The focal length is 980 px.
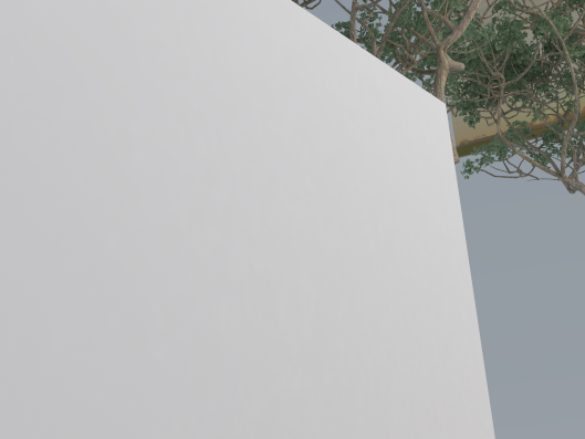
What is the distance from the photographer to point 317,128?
406cm

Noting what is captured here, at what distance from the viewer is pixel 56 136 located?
2411mm

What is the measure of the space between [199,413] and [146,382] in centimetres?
28

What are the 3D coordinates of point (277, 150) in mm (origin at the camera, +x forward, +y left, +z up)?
(3637, 59, 252)

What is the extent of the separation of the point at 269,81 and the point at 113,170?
47.5 inches

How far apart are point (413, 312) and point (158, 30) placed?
228 cm

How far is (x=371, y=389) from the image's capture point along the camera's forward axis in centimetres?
407

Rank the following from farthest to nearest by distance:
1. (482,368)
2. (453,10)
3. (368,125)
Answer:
(453,10)
(482,368)
(368,125)

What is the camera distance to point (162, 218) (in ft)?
9.18

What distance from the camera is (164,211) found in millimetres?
2817

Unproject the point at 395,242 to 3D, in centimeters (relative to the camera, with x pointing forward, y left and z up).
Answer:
(471, -49, -11)

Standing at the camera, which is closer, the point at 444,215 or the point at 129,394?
the point at 129,394

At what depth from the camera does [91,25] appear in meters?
2.65

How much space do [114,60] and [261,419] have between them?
1231 millimetres

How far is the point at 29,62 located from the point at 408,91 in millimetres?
3279

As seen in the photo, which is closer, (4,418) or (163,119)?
(4,418)

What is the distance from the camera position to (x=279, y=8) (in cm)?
391

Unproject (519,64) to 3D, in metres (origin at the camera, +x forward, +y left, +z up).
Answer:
(14.65, -3.25, 2.22)

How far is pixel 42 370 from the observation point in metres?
2.19

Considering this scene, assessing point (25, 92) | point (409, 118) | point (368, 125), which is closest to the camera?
point (25, 92)

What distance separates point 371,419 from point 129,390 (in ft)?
5.70

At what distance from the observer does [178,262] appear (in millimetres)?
2839

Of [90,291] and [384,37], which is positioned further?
[384,37]
